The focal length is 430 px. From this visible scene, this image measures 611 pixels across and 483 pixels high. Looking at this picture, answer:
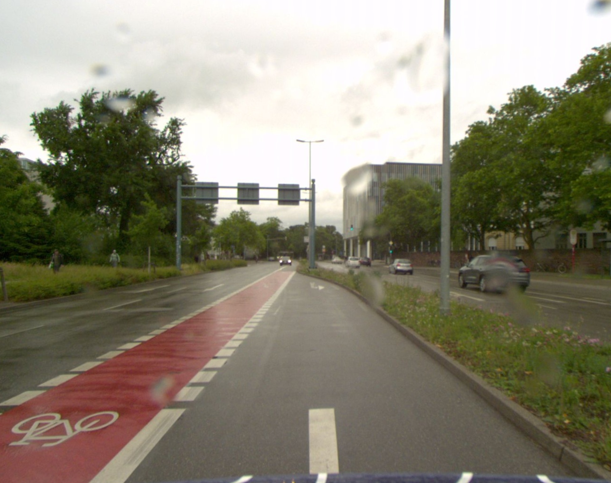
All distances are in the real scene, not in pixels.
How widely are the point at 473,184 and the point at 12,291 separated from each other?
115ft

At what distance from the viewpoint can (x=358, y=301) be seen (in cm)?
1505

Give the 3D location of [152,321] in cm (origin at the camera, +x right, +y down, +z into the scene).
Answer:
(-408, 217, 1159)

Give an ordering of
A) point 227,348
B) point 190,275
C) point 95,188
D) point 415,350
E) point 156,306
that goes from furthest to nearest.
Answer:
1. point 95,188
2. point 190,275
3. point 156,306
4. point 227,348
5. point 415,350

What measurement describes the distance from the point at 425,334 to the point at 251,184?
29311 millimetres

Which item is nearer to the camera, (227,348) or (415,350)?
(415,350)

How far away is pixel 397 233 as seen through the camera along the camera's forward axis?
7087 centimetres

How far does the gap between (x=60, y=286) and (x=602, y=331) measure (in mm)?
18098

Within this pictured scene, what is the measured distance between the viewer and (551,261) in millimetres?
39292

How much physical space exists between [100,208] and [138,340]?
137 feet

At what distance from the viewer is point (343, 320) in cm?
1082

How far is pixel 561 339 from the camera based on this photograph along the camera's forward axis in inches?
261

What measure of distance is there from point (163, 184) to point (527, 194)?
35.0 metres

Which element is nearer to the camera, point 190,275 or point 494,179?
point 190,275

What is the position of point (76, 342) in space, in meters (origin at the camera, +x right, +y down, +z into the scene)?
(-4.66, 2.08, 8.91)

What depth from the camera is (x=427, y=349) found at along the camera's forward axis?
6808 millimetres

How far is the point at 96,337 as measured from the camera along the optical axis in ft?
30.7

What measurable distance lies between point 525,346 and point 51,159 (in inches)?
1659

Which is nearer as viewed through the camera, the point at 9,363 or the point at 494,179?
the point at 9,363

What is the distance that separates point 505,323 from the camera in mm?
8218

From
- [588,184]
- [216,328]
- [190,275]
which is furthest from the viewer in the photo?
[190,275]

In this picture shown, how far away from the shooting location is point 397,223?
70.0 meters

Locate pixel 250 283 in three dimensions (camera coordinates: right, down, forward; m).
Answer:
(-3.23, 2.51, 25.69)
